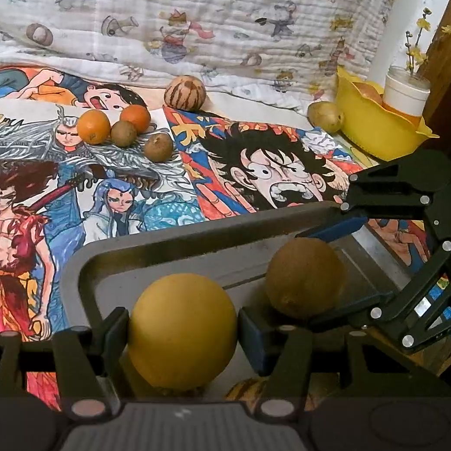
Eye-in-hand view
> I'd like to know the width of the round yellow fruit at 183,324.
5cm or so.
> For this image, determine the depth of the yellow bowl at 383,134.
Around 43cm.
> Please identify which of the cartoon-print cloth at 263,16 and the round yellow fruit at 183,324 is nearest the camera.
Going with the round yellow fruit.
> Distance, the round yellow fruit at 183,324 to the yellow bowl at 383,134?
I'd say 48cm.
